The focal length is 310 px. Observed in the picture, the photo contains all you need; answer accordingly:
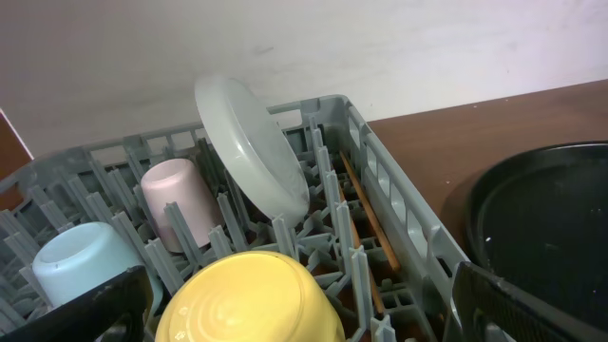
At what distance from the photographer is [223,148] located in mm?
241

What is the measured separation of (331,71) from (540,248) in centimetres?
41.9

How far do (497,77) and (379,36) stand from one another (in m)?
0.248

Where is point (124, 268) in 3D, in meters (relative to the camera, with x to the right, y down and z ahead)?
(-0.145, 0.078, 0.247)

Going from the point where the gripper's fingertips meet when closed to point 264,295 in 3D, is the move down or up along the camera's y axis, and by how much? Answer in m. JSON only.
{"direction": "down", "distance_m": 0.038}

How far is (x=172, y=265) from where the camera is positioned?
0.269 metres

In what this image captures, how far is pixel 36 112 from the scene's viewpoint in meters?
0.586

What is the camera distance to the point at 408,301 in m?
0.250

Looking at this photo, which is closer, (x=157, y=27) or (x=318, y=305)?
(x=318, y=305)

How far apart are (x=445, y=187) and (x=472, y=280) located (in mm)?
338

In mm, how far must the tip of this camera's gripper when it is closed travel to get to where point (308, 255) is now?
228

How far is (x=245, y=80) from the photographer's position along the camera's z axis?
1.875 ft

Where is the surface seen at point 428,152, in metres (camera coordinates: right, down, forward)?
(0.193, -0.030, 0.477)

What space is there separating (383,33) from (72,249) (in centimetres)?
53.4

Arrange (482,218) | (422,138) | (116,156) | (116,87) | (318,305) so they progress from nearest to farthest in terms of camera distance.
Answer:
(318,305) → (482,218) → (116,156) → (422,138) → (116,87)

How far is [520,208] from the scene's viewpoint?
0.337m

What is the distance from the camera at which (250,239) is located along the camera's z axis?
0.365m

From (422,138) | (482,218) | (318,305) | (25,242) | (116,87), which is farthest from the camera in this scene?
(116,87)

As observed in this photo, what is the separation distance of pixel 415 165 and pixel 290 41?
11.93 inches

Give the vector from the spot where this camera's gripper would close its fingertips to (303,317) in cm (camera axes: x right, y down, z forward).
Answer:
(0.0, 4.5, 6.9)

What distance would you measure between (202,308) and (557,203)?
37.2 cm

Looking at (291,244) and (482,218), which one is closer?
(291,244)

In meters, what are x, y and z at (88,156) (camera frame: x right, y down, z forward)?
(-0.334, -0.024, 0.473)

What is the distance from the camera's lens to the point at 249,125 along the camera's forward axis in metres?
0.274

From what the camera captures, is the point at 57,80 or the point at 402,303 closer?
the point at 402,303

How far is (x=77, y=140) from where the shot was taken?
0.617 m

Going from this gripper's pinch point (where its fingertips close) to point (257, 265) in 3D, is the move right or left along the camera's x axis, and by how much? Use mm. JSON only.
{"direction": "left", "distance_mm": 29}
